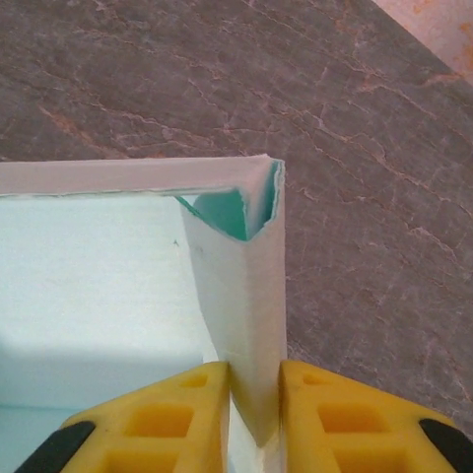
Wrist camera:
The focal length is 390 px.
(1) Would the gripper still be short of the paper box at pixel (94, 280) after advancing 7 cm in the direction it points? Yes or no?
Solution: no
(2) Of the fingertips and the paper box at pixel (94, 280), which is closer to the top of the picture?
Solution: the paper box at pixel (94, 280)
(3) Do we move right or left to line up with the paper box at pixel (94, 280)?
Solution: left
